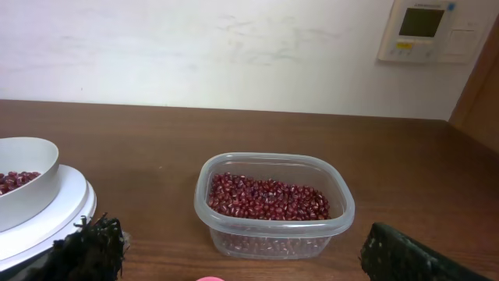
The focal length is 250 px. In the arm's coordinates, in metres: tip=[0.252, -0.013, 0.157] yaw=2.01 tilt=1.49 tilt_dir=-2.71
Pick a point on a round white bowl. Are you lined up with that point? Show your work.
Round white bowl: pixel (28, 153)
Going straight down, the gripper lands: below the image
Error right in the image ≈ -0.257 m
Error up in the image ≈ 0.184 m
Image right, in the arm's axes = (cos(yaw), sin(yaw)) = (cos(2.01), sin(2.01)) = (-0.425, 0.905)
Image up, in the arm's axes = (-sin(yaw), cos(yaw)) = (-0.905, -0.425)
Move = error right · image right + error up · image up = -0.257 · (-0.425, 0.905) + 0.184 · (-0.905, -0.425) = (-0.057, -0.311) m
Goal = tip + move = (0.252, -0.013) + (-0.057, -0.311) = (0.195, -0.324) m
Distance to move = √((-0.057)² + (-0.311)²) = 0.316 m
Lined up (within 0.02 m)? 0.316 ≥ 0.02, so no
